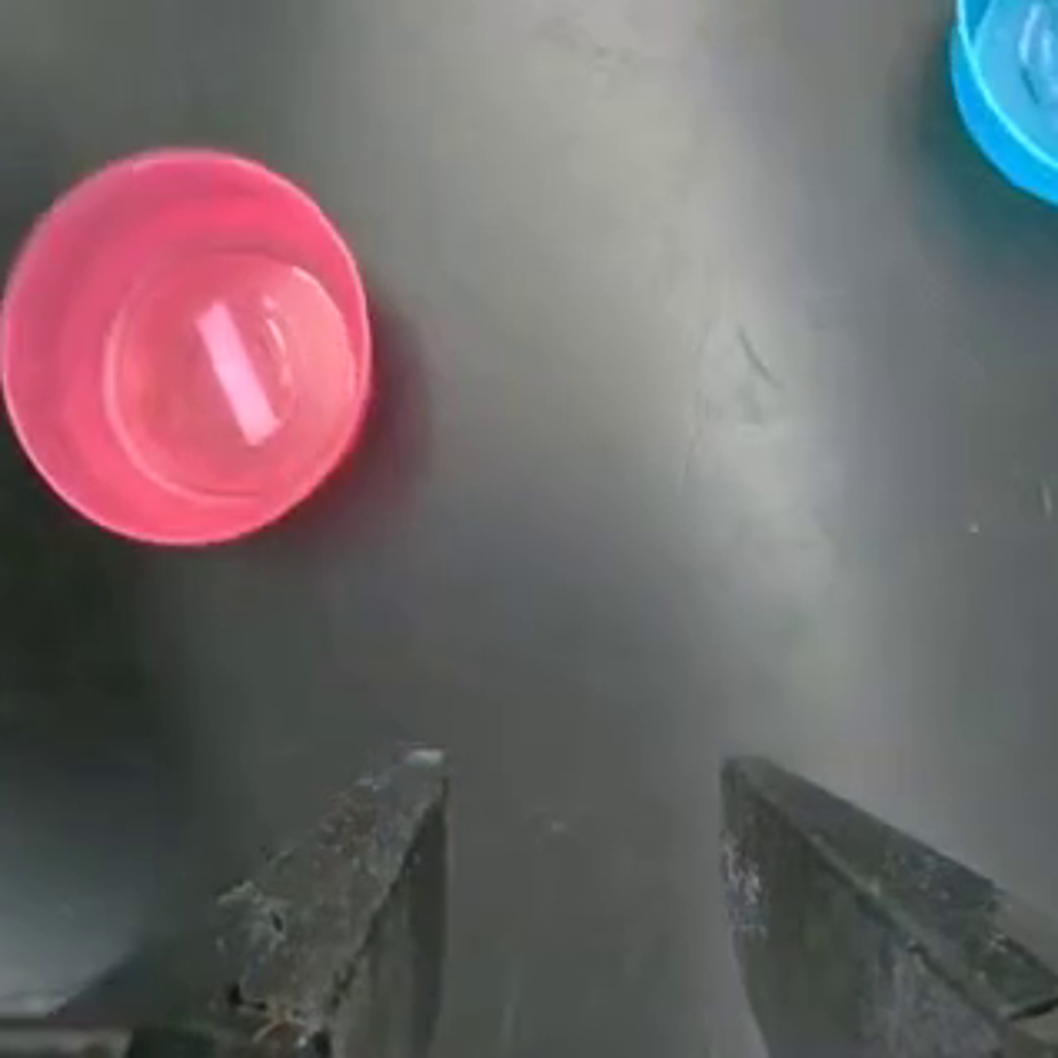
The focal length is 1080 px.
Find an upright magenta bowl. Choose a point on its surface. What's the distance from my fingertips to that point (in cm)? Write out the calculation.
Where the fingertips would meet: pixel (588, 797), depth ≈ 11.0 cm
Upright magenta bowl: pixel (187, 344), depth ≈ 36.7 cm
Forward = object depth - fingertip depth = 36.7 - 11.0 = 25.7 cm
Right of the fingertips ≈ -11.3 cm
Down from the fingertips ≈ -10.9 cm
Total distance = √(forward² + right² + down²) = √(25.7² + (-11.3)² + (-10.9)²) = 30.1 cm
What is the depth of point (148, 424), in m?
0.370
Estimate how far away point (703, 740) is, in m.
0.352
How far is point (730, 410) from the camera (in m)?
0.347
